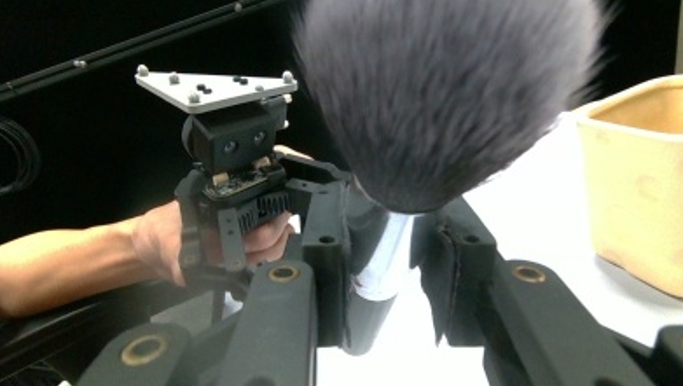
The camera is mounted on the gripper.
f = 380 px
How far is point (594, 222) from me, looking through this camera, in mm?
254 mm
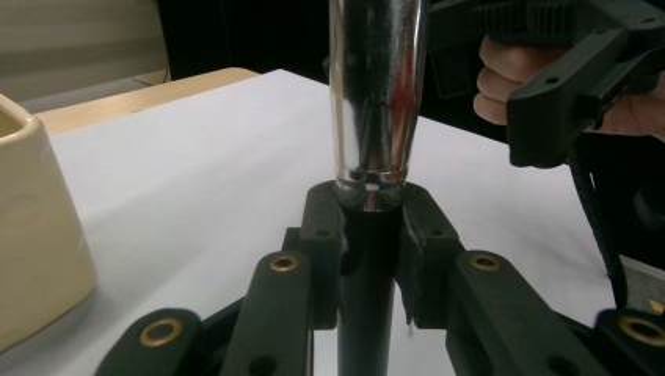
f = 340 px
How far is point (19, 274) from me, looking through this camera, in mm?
152 mm
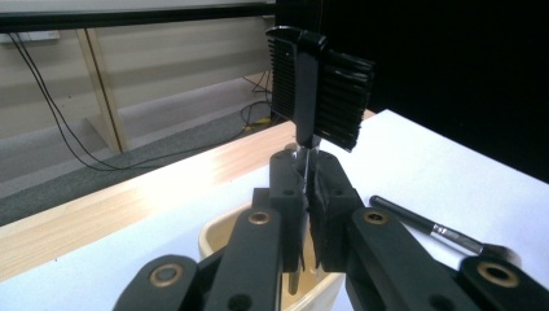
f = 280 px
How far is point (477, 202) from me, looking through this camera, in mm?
393 mm
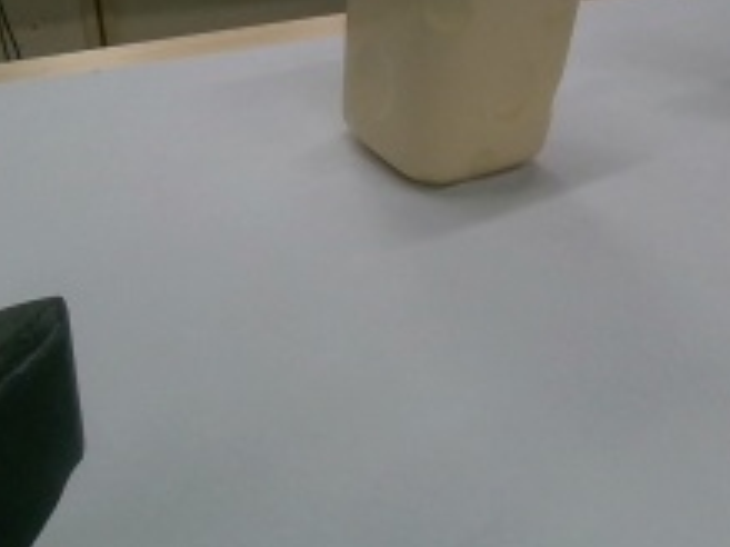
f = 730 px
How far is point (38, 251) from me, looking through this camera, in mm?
275 mm
